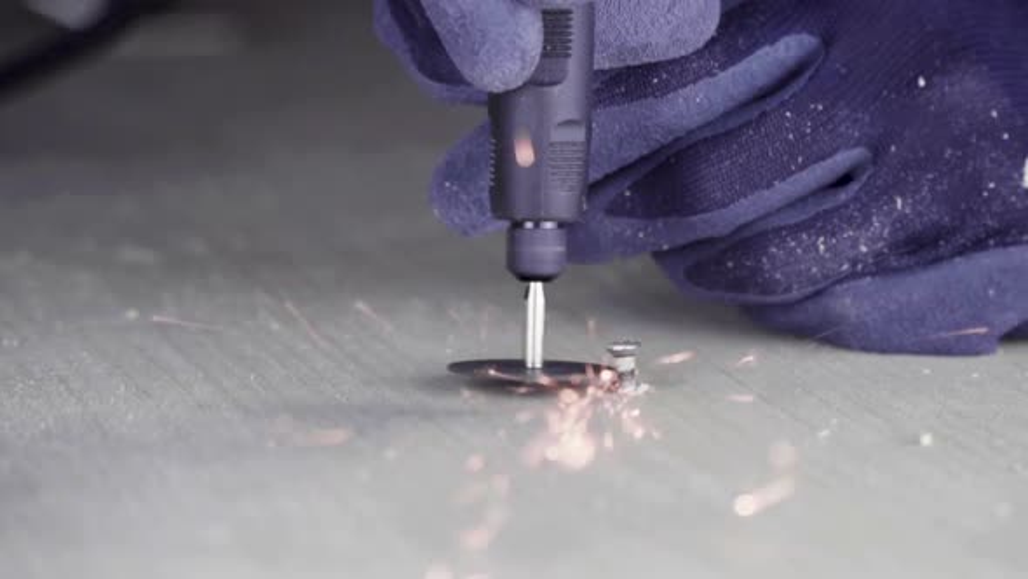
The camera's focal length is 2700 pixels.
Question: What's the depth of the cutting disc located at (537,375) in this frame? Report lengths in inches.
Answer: 21.6 inches

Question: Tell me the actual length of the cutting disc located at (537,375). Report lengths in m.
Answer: 0.034 metres

